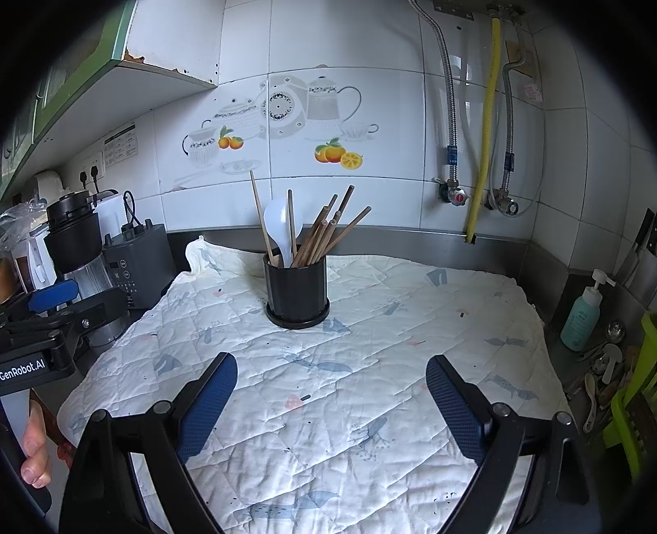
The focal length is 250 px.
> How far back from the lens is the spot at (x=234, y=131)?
46.4 cm.
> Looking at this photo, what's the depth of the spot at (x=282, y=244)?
43.8 cm.
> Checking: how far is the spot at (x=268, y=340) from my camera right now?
38.6 cm.
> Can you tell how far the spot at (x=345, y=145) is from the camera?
47.0 cm.
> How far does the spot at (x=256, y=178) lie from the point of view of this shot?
51.9 cm.
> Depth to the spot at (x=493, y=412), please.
6.3 cm.
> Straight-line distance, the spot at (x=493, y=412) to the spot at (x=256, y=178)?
57.9 cm.
